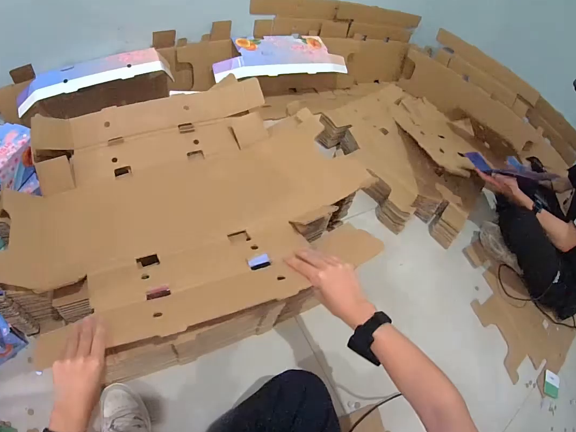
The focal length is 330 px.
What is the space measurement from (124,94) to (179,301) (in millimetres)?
862

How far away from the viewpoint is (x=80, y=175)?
626 mm

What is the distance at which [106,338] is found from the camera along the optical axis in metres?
0.358

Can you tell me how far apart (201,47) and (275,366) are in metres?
1.028

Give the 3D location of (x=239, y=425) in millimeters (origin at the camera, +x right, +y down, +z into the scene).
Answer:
(-64, 371, 495)

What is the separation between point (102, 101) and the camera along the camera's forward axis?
0.948 m

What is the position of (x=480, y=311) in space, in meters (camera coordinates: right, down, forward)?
(0.594, 0.270, 0.837)

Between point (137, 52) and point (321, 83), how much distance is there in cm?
80.7

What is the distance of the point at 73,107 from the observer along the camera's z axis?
89.4cm

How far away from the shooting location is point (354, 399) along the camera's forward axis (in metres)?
0.621

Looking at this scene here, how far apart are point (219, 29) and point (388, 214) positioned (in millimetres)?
841

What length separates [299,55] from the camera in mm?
1154

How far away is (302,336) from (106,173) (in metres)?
0.568

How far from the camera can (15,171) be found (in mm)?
598

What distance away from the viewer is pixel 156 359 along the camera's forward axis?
0.502 m

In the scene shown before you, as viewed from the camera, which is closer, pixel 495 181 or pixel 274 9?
pixel 495 181

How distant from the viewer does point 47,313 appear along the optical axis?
52.5 centimetres

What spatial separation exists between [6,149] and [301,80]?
42.99 inches

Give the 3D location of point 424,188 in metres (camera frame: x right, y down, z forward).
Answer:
(0.459, -0.089, 1.029)
